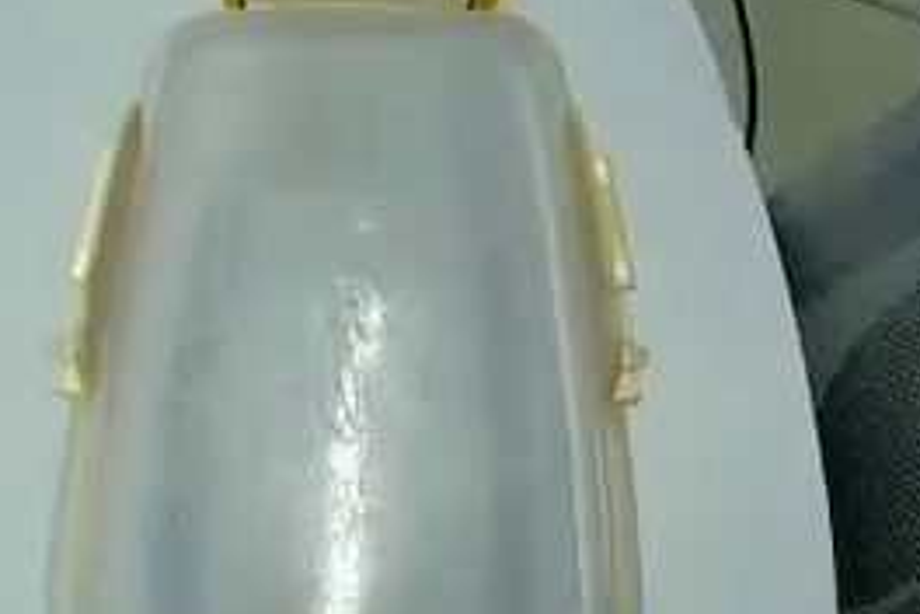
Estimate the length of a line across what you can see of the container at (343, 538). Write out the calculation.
True span ≈ 11.1 cm
Edge pixels: (74, 409), (622, 409)
Span in pixels = 622 - 74 = 548 px
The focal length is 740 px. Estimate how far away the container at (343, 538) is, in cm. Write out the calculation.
Distance = focal length × true span / span in pixels = 740 × 11.1 / 548 = 15.0 cm
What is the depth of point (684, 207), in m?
0.272
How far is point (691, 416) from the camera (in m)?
0.236
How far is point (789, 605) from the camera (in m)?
0.208
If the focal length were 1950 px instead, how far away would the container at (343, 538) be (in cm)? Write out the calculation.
Distance = focal length × true span / span in pixels = 1950 × 11.1 / 548 = 39.5 cm
